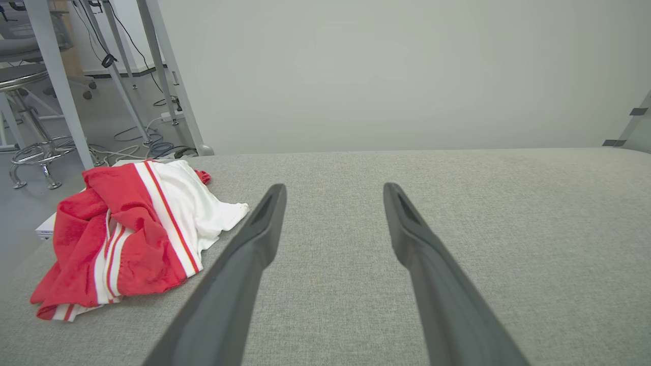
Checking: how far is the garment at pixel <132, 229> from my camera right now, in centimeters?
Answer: 23.8
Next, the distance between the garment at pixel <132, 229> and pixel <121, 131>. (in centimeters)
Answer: 160.0
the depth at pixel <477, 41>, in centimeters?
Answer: 52.4
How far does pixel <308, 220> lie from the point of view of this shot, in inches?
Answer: 12.0
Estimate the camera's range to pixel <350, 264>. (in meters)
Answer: 0.253
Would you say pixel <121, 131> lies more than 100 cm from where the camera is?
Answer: Yep.
